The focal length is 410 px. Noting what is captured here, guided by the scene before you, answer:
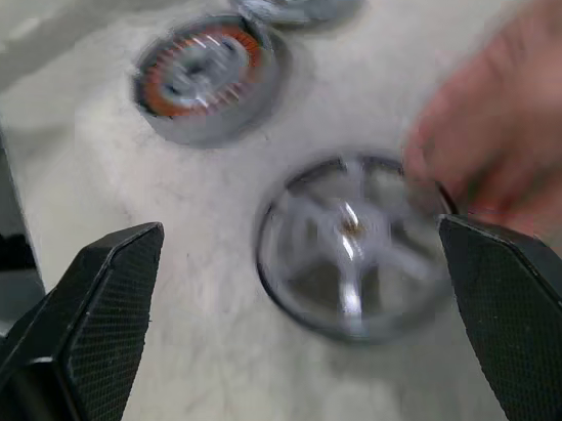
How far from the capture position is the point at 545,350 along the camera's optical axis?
0.07 meters

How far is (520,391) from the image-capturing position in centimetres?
7.2

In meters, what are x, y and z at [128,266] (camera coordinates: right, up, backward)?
(-0.030, -0.011, -0.078)

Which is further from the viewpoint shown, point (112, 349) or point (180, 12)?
point (180, 12)

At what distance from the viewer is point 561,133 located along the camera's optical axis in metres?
0.12

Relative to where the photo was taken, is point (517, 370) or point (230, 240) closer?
point (517, 370)

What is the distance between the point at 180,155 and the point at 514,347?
0.20 m

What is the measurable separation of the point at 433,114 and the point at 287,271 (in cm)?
9.0

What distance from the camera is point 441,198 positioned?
166 mm

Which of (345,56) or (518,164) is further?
(345,56)

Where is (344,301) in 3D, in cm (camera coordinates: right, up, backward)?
(2.6, -3.8, -16.9)

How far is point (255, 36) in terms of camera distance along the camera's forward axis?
0.25m

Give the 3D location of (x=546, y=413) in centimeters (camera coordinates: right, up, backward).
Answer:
(4.2, -3.2, -6.6)

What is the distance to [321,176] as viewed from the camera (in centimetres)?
20.2

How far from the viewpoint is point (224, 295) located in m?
0.19

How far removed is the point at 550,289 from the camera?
67mm

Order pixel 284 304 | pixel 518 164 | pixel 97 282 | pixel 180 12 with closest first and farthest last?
pixel 97 282, pixel 518 164, pixel 284 304, pixel 180 12

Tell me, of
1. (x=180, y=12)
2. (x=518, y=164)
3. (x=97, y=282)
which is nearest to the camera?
(x=97, y=282)

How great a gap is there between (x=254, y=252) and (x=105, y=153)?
130mm

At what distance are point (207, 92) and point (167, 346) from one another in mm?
142

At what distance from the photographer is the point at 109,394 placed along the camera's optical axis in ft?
0.22

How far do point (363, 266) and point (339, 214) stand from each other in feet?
0.09

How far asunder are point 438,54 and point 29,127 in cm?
28.2
